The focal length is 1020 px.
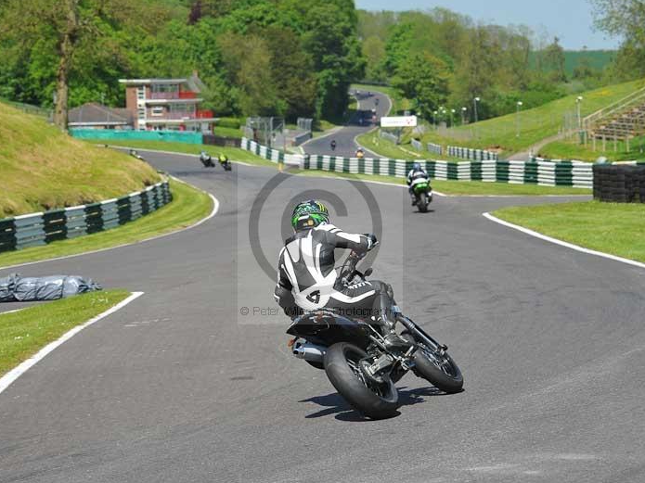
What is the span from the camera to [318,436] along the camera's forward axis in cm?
744

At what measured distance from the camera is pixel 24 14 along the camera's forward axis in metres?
60.5

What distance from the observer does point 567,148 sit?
7636 cm

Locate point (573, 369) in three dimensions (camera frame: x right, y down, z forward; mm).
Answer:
(2292, 1171, 9294)

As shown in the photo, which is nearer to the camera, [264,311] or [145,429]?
[145,429]

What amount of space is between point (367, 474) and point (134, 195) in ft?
113

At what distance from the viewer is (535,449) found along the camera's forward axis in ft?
21.7

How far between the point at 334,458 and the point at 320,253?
2.21 meters

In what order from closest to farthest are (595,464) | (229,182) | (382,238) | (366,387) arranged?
(595,464) < (366,387) < (382,238) < (229,182)

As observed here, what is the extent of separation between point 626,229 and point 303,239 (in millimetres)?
16284

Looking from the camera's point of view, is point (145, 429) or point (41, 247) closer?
point (145, 429)

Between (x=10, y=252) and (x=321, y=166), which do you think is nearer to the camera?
(x=10, y=252)

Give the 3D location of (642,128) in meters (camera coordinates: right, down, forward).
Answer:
(21.32, -7.54, 67.68)

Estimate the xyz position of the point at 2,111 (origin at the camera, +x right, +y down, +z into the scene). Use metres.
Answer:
(-16.05, -6.51, 50.87)

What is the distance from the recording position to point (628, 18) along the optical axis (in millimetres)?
62299

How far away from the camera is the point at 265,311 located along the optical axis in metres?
14.7

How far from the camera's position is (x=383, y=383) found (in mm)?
8047

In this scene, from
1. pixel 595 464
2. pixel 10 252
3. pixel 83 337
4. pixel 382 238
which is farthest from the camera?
pixel 10 252

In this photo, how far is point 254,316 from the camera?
14052mm

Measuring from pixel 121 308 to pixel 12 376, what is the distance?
509cm

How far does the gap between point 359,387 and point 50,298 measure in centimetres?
1207

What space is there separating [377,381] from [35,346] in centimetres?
594

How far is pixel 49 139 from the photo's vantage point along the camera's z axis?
50.1 m
